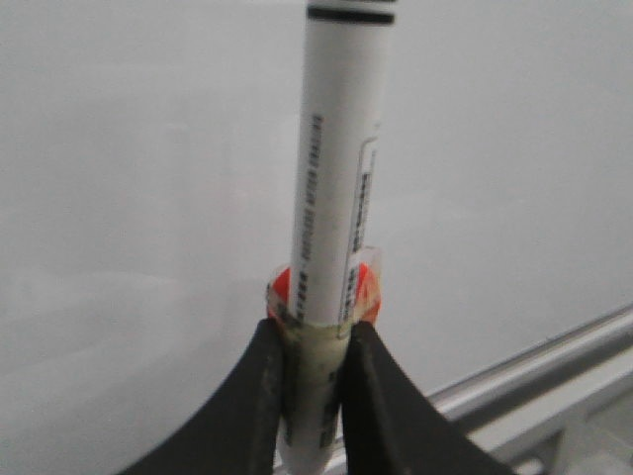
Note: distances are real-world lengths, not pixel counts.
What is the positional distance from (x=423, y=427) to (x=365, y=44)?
5.8cm

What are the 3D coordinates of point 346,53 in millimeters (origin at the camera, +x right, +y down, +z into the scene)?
(5, -25, 76)

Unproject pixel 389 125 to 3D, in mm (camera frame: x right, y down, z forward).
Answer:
(23, -29, 155)

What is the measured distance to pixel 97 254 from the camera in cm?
12.0

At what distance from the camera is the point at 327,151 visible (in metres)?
0.08

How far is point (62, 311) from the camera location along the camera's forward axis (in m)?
0.12

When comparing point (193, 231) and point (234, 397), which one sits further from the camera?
point (193, 231)

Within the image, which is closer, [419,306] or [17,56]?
[17,56]

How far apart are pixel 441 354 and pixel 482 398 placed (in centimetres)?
4.2

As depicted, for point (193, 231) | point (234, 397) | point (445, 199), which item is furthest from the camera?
point (445, 199)

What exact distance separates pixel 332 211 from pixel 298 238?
0.01 metres

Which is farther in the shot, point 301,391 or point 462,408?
point 462,408

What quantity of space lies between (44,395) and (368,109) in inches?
4.40

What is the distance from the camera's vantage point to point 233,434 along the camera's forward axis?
69 millimetres

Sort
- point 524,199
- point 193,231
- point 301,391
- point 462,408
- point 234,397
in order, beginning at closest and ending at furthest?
point 234,397, point 301,391, point 193,231, point 524,199, point 462,408

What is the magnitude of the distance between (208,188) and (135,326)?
43 mm

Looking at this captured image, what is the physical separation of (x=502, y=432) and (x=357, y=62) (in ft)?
0.83

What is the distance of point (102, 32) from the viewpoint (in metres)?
0.10

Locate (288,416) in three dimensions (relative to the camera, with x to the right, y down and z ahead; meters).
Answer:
(-0.006, 0.044, 0.108)

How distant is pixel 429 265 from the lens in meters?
0.19

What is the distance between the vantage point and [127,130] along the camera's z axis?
11.3 centimetres

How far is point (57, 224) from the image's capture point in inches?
4.44

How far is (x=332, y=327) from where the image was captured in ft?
0.32
